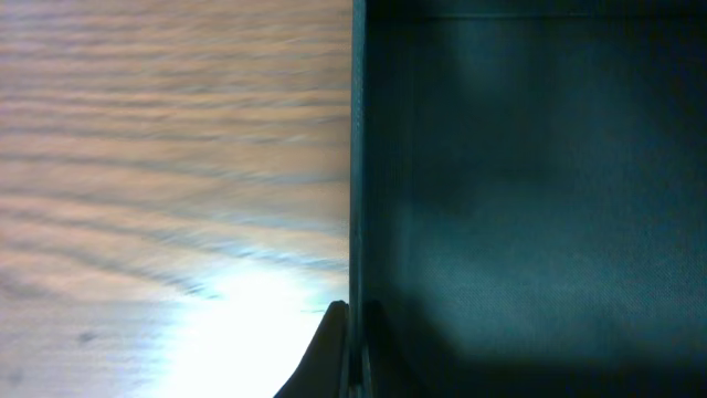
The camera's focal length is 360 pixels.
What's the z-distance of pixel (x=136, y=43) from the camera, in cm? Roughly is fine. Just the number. 15
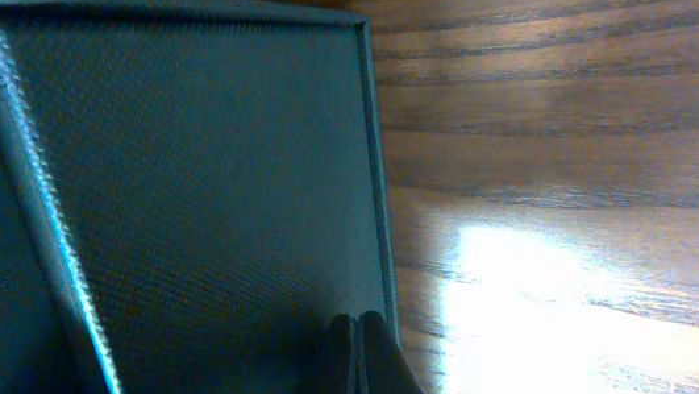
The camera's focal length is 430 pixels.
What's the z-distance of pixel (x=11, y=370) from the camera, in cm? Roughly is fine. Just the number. 21
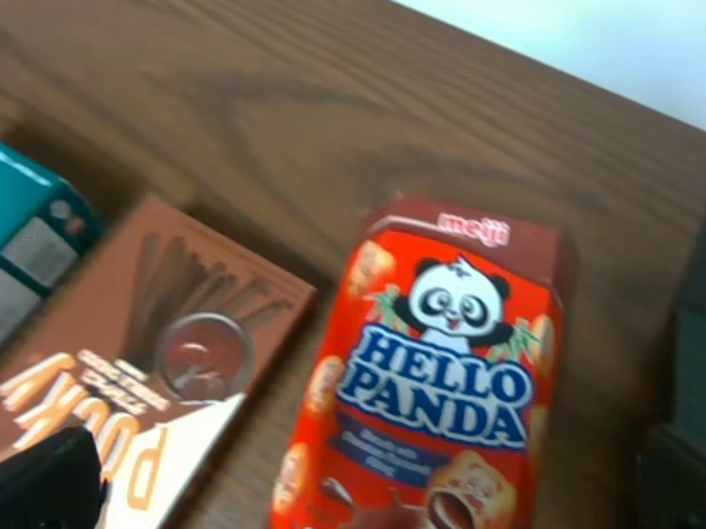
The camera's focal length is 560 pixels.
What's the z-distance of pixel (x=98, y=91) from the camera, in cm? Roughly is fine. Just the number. 27
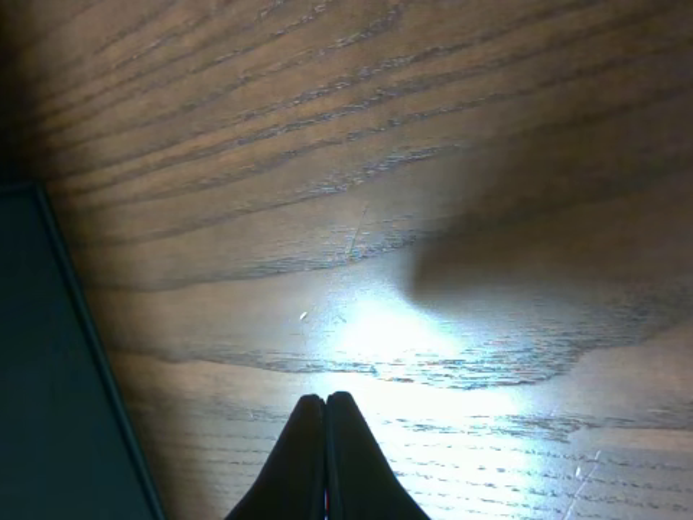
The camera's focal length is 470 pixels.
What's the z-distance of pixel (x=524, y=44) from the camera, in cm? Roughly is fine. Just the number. 9
